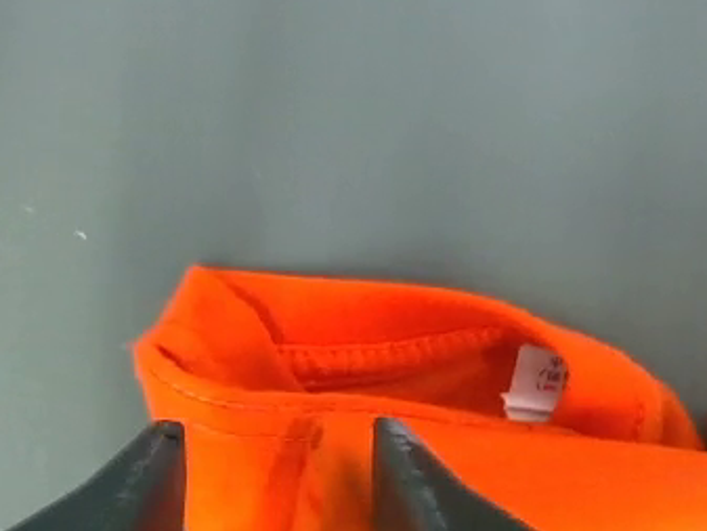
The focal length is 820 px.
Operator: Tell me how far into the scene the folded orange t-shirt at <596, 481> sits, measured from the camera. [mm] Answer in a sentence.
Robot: The folded orange t-shirt at <596, 481> appears at a camera distance of 149 millimeters.
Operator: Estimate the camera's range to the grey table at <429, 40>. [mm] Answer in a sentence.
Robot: In camera coordinates, the grey table at <429, 40> has a depth of 212 millimeters.
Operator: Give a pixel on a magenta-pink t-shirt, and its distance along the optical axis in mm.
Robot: This photo doesn't show any magenta-pink t-shirt.
